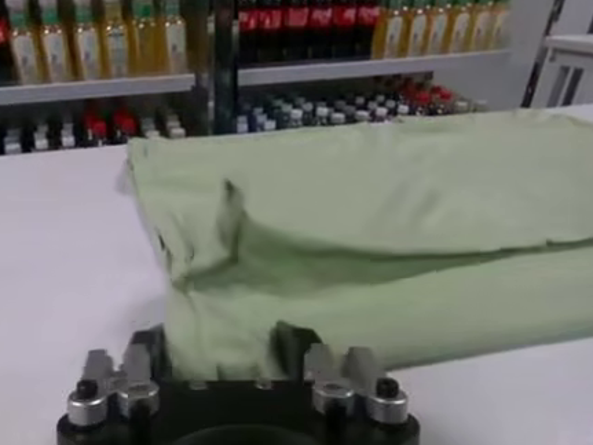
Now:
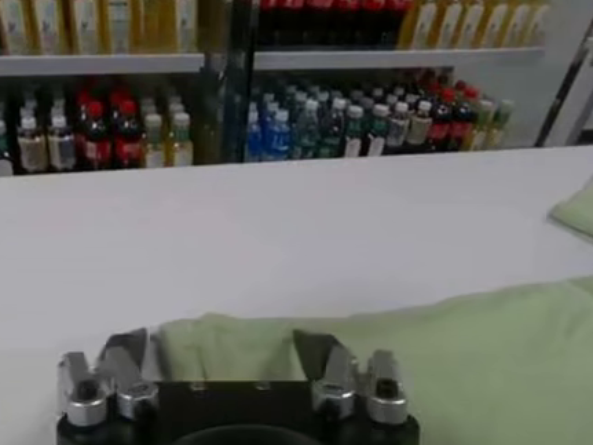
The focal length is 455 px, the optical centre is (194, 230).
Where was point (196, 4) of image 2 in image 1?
[184, 32]
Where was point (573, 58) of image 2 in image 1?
[535, 57]
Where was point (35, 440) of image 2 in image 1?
[49, 283]
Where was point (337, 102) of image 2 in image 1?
[321, 110]
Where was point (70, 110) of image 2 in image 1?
[78, 132]
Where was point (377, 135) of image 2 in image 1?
hidden
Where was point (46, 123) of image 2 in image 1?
[56, 143]
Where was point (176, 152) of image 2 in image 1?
hidden
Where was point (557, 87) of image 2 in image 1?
[525, 84]
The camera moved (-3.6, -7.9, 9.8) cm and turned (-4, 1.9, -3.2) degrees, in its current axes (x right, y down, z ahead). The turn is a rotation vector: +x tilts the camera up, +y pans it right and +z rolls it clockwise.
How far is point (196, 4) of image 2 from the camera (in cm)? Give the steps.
In image 1: (184, 32)
Lens distortion: small
Without the rotation = (184, 32) rotated by (4, -1.9, 3.2) degrees = (181, -8)
Disparity in x = 181 − 196 = -15 px
Pixels from centre = 181 − 194 = -13 px
Depth = (focal length × move right − pixels from centre × move ahead) ÷ disparity = (455 × (-3.6) − (-13) × 9.8) ÷ (-15) = (-1638 − (-127.4)) ÷ (-15) = -1510.6 ÷ (-15) = 100.7 cm
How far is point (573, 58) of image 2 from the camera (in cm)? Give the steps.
In image 1: (535, 57)
Lens distortion: small
Without the rotation = (535, 57) rotated by (4, -1.9, 3.2) degrees = (531, 44)
Disparity in x = 531 − 573 = -42 px
Pixels from centre = 531 − 194 = 337 px
Depth = (focal length × move right − pixels from centre × move ahead) ÷ disparity = (455 × (-3.6) − 337 × 9.8) ÷ (-42) = (-1638 − 3302.6) ÷ (-42) = -4940.6 ÷ (-42) = 117.6 cm
